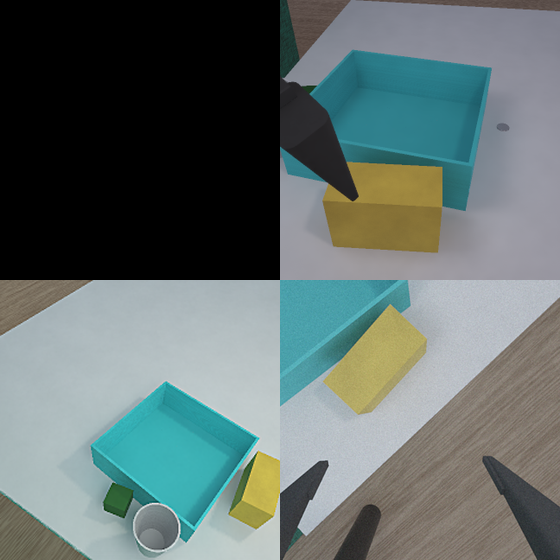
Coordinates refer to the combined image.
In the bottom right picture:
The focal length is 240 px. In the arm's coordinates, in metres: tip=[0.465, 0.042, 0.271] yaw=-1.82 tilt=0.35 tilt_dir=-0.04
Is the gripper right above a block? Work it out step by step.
Block: at (377, 361)
Where the gripper would land: (414, 428)
Offset right in the image ≈ -0.041 m
Offset up in the image ≈ 0.092 m
Image right, in the arm's axes = (cos(yaw), sin(yaw)) = (cos(-1.82), sin(-1.82)) = (-0.247, -0.969)
Image up, in the arm's axes = (-sin(yaw), cos(yaw)) = (0.969, -0.247)
Move = offset right × image right + offset up × image up = -0.041 × (-0.247, -0.969) + 0.092 × (0.969, -0.247) = (0.099, 0.017) m
Goal = tip + move = (0.465, 0.042) + (0.099, 0.017) = (0.564, 0.059) m
Length of the move = √(0.099² + 0.017²) = 0.100 m
Lined up (within 0.02 m)? 0.100 ≥ 0.02, so no
